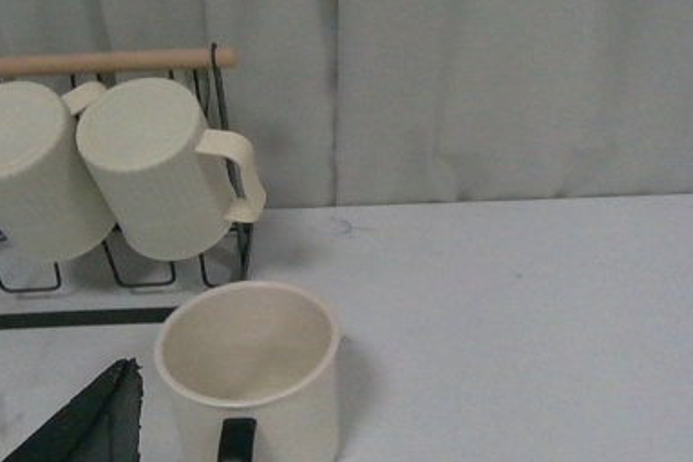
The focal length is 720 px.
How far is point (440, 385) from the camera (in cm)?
45.5
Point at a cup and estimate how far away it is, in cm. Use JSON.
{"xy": [246, 352], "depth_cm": 43.1}
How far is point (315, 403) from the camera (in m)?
0.352
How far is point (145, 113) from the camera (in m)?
0.423
